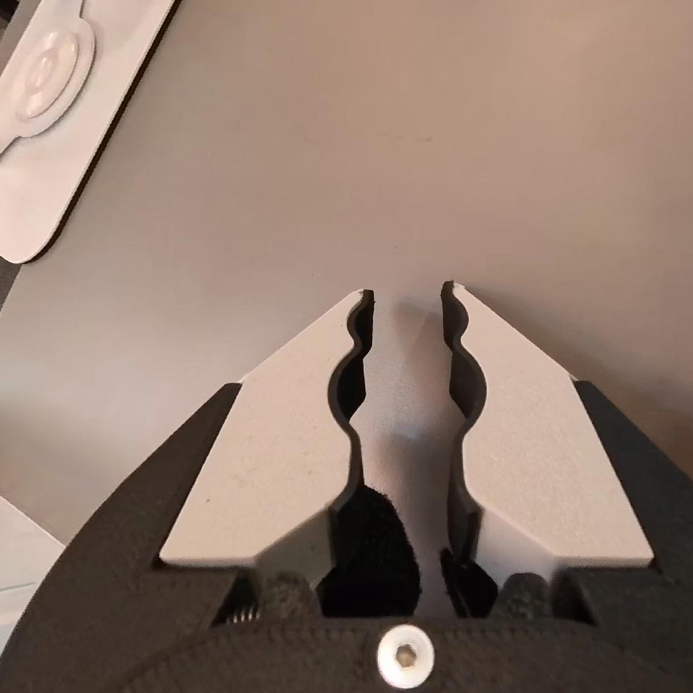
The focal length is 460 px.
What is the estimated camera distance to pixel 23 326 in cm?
28.3

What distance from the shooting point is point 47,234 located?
28.6 centimetres

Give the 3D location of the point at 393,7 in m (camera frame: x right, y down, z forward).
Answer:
(0.022, -0.147, 0.194)

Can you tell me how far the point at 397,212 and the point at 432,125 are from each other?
37 mm

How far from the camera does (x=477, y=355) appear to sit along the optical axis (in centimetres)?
9.8

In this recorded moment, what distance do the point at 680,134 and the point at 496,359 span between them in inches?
3.84

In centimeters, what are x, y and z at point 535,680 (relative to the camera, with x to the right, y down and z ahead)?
(2.0, 3.4, 4.5)

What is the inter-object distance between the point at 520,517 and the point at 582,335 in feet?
0.265

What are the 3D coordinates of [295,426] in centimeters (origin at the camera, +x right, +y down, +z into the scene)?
(-0.9, 1.5, 8.6)

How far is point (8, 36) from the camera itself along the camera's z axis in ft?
1.310

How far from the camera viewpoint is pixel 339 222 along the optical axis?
18.3 cm

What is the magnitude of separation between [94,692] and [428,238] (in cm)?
14.2

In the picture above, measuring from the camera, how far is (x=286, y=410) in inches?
3.54

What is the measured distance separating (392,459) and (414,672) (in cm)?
9.7

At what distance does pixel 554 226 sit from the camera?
13.7 centimetres

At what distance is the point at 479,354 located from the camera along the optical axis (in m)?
0.099

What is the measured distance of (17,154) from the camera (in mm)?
328
